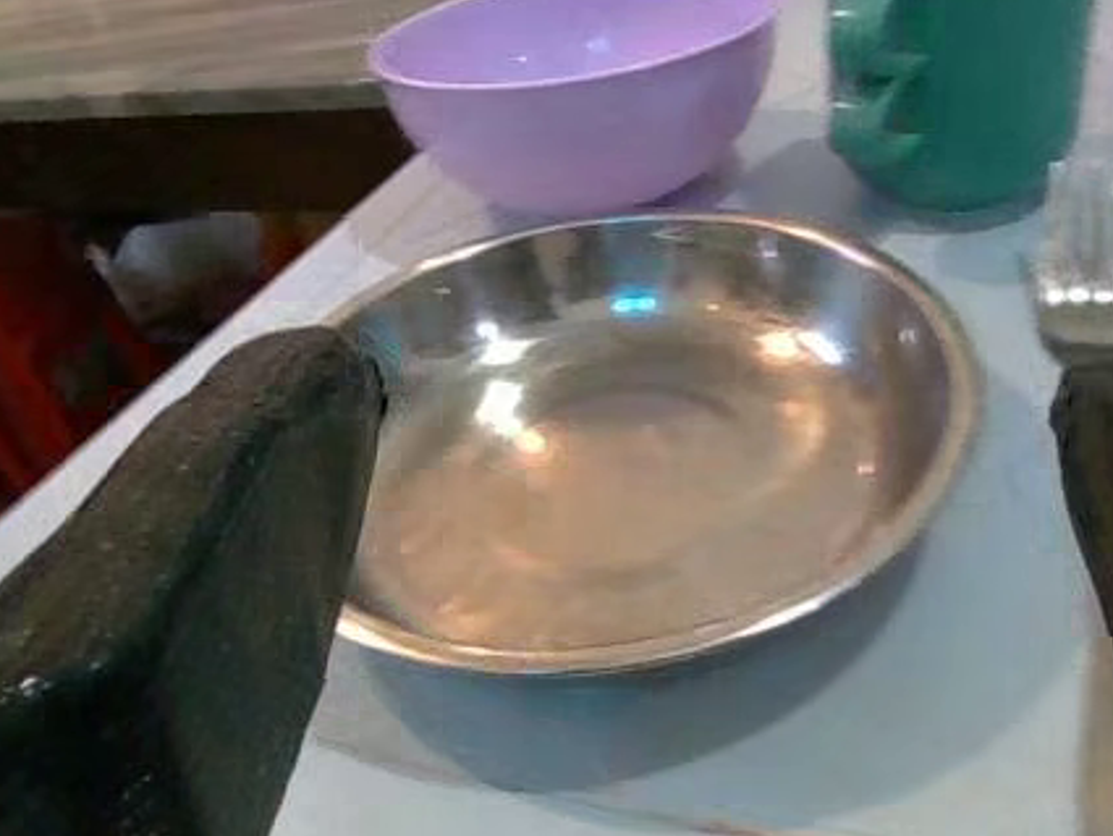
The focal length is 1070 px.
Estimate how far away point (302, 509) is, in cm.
7.9
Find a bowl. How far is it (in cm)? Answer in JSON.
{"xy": [577, 93], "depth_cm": 30.0}
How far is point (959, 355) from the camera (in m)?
0.221
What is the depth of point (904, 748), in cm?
18.1
